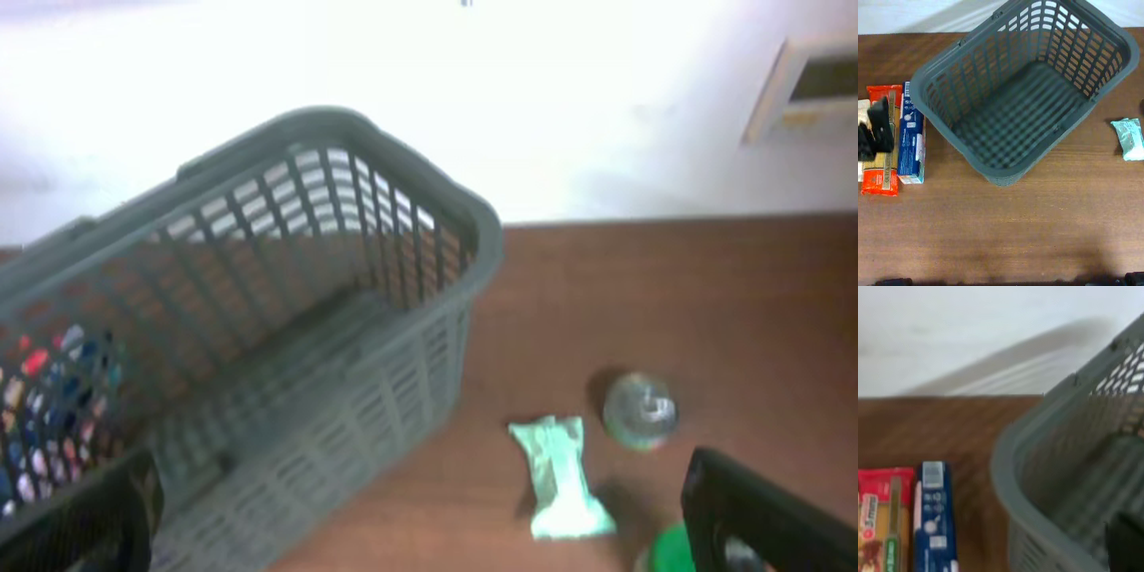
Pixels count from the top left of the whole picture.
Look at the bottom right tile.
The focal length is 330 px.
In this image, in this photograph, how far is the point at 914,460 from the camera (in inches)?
23.76

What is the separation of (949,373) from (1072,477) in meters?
0.314

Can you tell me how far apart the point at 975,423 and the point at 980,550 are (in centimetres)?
25.8

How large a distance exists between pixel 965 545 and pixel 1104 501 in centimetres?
23.8

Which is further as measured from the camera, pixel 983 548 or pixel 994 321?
pixel 994 321

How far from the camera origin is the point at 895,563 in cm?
45.7

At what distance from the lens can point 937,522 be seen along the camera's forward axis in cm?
45.9

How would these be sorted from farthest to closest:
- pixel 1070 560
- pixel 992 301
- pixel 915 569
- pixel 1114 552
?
1. pixel 992 301
2. pixel 915 569
3. pixel 1070 560
4. pixel 1114 552

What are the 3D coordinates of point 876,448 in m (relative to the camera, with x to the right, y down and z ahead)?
(-0.242, 0.038, 0.608)

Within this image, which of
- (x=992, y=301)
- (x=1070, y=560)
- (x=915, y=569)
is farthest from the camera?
(x=992, y=301)

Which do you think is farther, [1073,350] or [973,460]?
[1073,350]

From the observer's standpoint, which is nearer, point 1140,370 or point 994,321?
point 1140,370

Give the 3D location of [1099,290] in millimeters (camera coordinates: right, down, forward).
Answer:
(166, -239, 582)

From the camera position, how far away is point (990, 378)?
70.2 cm

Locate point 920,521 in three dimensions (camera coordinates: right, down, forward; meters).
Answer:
(-0.115, 0.131, 0.456)

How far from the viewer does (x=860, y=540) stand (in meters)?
0.466

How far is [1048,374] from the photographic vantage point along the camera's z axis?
720 mm

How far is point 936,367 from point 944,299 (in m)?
0.153

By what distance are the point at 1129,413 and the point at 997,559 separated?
348 millimetres

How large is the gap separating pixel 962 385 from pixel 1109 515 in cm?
37.4

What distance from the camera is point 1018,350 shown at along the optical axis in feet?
2.153

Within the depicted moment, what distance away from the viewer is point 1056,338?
0.647 m

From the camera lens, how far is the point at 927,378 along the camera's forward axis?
0.676m
